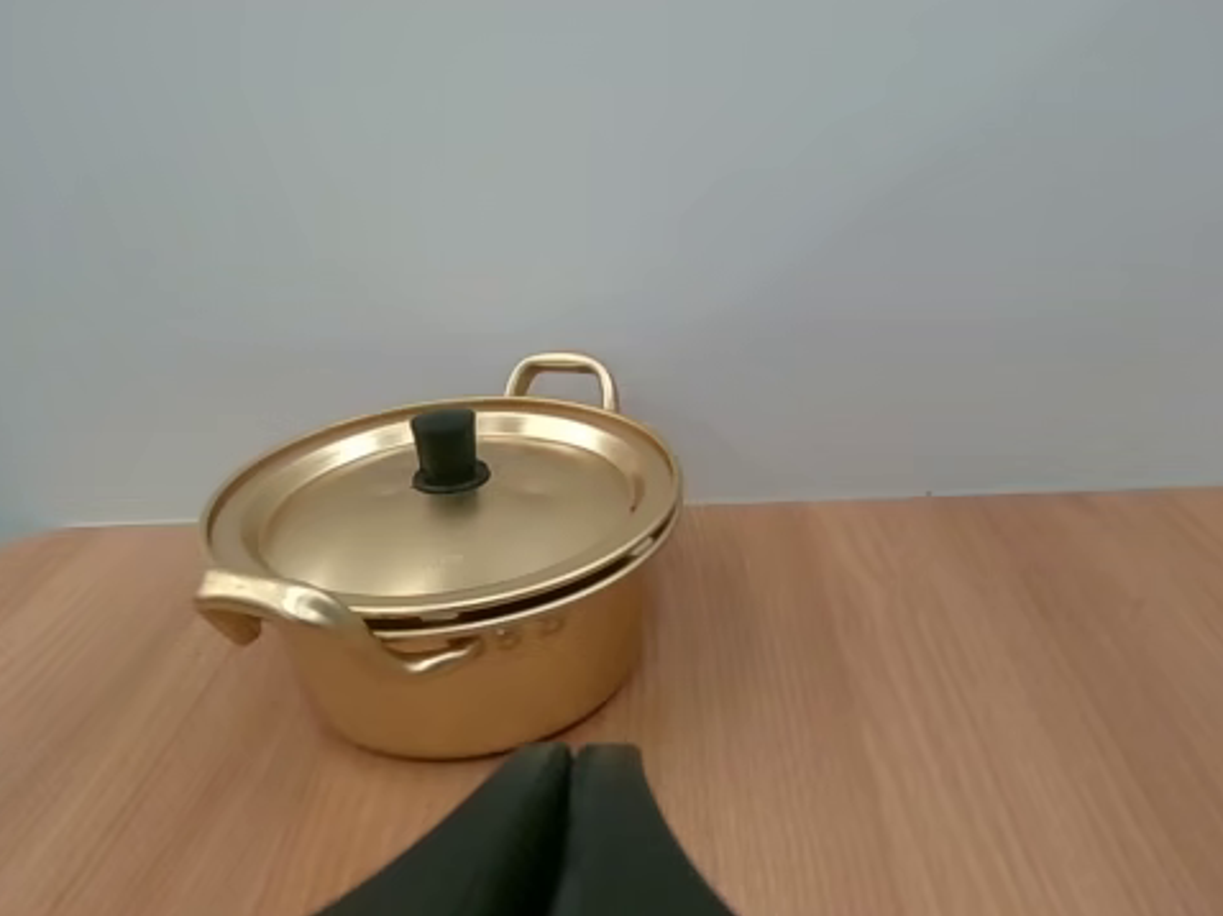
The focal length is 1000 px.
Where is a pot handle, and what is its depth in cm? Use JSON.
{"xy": [574, 364], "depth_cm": 42.7}
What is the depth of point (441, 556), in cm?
30.8
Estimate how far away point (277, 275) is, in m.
0.447
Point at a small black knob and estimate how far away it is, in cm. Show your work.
Location: (443, 433)
Opposite edges: (451, 410), (451, 492)
Size in the image = 492 − 410 = 82 px
Real size ≈ 2.8 cm
Depth = focal length × real size / size in the image = 1000 × 2.8 / 82 = 34.1 cm
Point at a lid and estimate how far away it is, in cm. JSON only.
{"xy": [443, 510], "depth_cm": 33.4}
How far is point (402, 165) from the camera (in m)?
0.423
